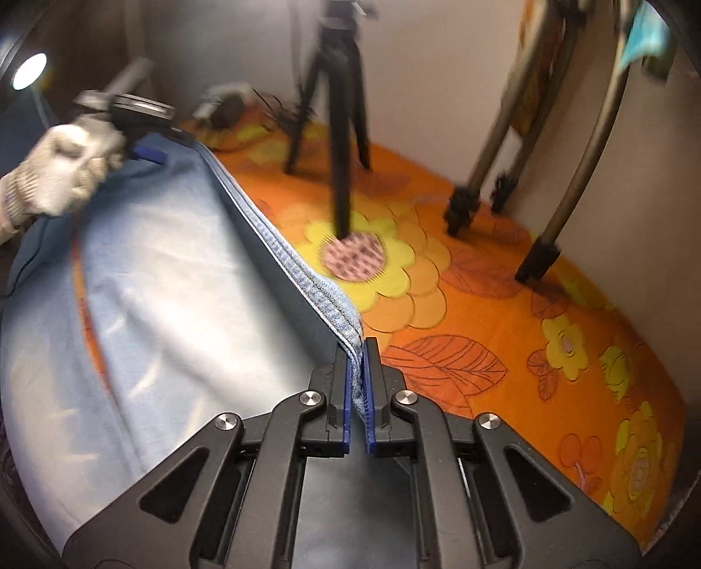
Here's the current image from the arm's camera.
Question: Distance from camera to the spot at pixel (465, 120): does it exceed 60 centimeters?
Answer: no

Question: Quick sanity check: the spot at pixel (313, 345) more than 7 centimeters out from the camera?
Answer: yes

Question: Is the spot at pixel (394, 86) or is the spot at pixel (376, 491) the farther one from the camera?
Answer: the spot at pixel (394, 86)

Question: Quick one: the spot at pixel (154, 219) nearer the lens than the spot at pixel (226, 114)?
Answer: yes

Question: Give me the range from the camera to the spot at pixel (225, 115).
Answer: 39.3 centimeters

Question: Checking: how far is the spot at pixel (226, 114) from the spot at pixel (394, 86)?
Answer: 31.7 centimeters

